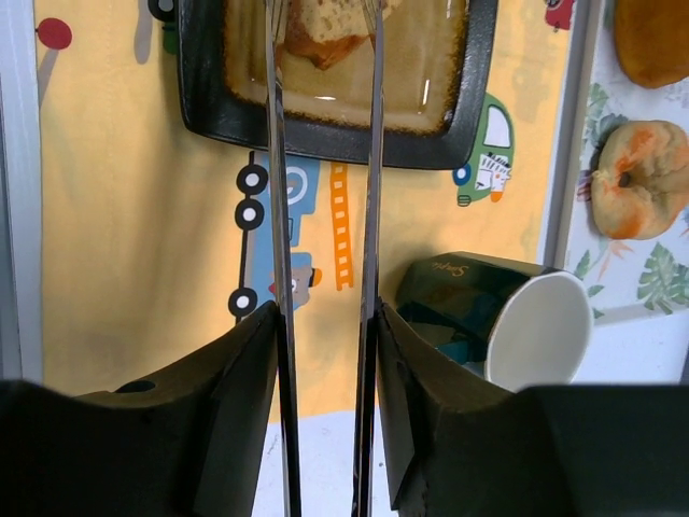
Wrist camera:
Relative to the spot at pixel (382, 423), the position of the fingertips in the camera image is higher.
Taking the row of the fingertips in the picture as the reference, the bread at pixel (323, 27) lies above it.
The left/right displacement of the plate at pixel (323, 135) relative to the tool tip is 0.007 meters to the left.
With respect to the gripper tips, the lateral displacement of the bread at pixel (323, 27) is 0.006 meters to the left.
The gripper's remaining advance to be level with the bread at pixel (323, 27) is 0.164 meters.
